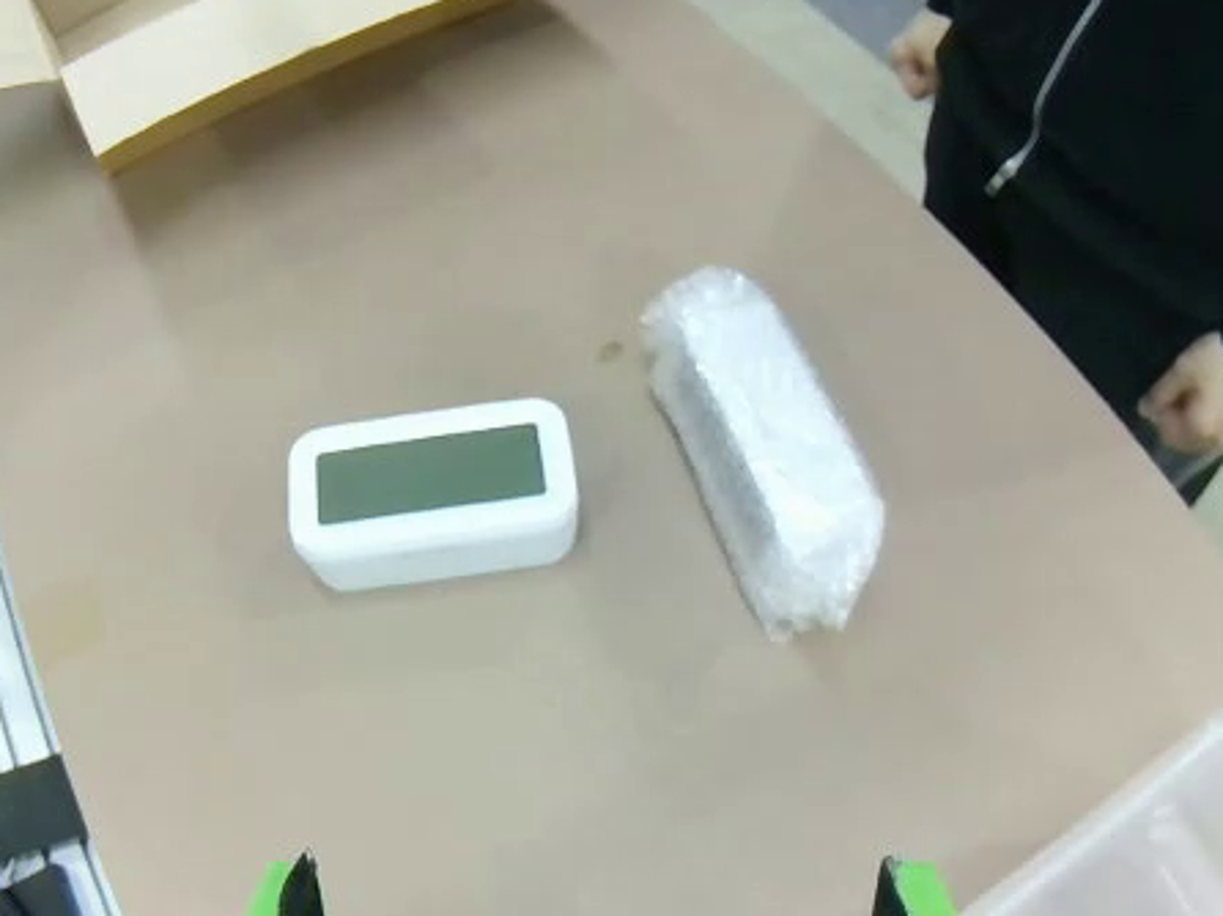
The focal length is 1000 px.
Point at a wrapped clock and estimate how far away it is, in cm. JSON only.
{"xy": [760, 453], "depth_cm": 37.5}
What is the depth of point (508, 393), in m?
0.481
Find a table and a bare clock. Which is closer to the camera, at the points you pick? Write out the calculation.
Table: pixel (215, 278), depth ~ 54.4 cm
Bare clock: pixel (437, 495), depth ~ 41.7 cm
Comparison: 41.7 < 54.4
Closer: bare clock
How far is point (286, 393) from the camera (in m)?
0.501
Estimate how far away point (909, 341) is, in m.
0.463
